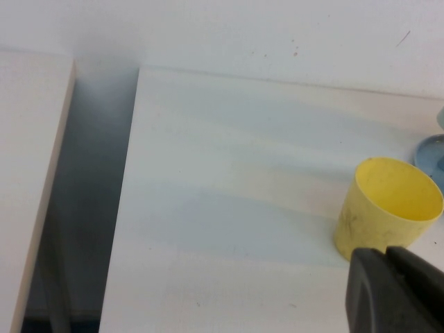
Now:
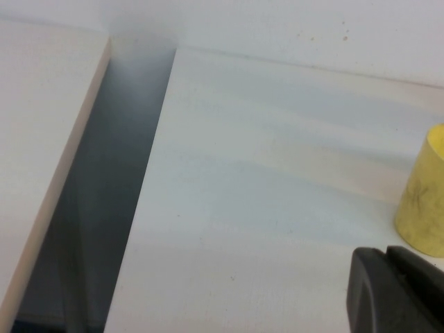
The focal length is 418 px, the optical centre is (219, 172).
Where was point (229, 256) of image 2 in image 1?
[195, 282]
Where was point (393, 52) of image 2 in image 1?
[339, 65]
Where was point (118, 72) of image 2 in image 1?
[84, 90]
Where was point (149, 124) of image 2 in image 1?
[118, 135]
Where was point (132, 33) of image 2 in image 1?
[95, 55]
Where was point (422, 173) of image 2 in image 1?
[351, 205]
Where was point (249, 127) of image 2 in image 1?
[210, 151]
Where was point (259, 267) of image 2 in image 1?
[221, 290]
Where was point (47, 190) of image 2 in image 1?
[31, 232]
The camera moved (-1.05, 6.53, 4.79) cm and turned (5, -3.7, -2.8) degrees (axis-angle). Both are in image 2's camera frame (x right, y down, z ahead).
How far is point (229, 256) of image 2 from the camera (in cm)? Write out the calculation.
Same point in image 1: (195, 282)
Lens distortion: small
With the camera's turn undone = (195, 282) rotated by (-5, 3.7, 2.8) degrees = (215, 321)
Disparity in y = 321 − 256 = 65 px
Pixels from centre = 321 − 172 = 149 px
Depth = (focal length × move down − pixels from centre × move ahead) ÷ disparity = (418 × 6.53 − 149 × 4.79) ÷ 65 = (2729.54 − 713.71) ÷ 65 = 2015.83 ÷ 65 = 31.0 cm
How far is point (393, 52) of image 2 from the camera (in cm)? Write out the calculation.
Same point in image 1: (339, 65)
Lens distortion: small
With the camera's turn undone = (339, 65) rotated by (-5, 3.7, 2.8) degrees = (371, 108)
Disparity in y = 108 − 52 = 56 px
Pixels from centre = 108 − 172 = -64 px
Depth = (focal length × move down − pixels from centre × move ahead) ÷ disparity = (418 × 6.53 − (-64) × 4.79) ÷ 56 = (2729.54 − (-306.56)) ÷ 56 = 3036.1 ÷ 56 = 54.2 cm
